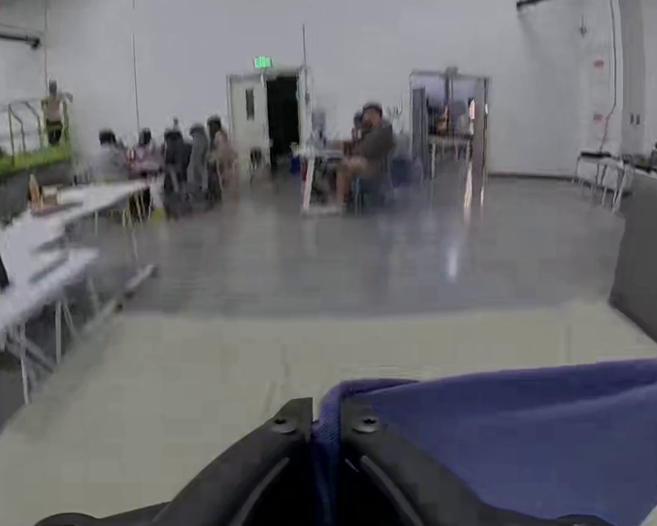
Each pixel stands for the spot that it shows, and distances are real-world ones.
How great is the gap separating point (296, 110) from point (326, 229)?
11.280 feet

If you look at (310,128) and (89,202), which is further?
(310,128)

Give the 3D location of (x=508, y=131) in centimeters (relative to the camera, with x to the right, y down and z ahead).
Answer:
(372.0, -267.5, 631.9)

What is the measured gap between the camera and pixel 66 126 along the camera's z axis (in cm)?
576.8

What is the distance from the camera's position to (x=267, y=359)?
3.216 feet

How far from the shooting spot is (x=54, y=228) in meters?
1.354

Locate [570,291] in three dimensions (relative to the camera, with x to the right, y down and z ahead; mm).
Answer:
(1885, 242, 2323)

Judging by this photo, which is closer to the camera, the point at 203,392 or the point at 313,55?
the point at 203,392

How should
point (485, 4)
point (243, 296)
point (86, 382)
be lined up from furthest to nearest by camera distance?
point (485, 4) > point (243, 296) > point (86, 382)

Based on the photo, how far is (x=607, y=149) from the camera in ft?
17.757

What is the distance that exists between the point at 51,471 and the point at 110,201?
1.732 metres

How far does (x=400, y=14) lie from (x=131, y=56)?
208.33 inches

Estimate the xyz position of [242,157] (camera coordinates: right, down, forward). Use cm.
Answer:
(-164.6, -200.2, 637.2)

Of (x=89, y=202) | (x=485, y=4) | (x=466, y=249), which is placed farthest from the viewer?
(x=485, y=4)

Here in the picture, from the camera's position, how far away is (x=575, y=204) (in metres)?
5.069

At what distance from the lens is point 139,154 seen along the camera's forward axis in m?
4.108

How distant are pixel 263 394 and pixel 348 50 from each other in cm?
645.8

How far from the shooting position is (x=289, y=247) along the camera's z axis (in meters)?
3.268

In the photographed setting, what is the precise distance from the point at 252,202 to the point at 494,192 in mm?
4172

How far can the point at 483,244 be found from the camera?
130.51 inches

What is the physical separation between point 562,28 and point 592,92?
62.43 inches

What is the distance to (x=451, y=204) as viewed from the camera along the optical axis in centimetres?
497.6

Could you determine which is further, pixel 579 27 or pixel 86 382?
pixel 579 27
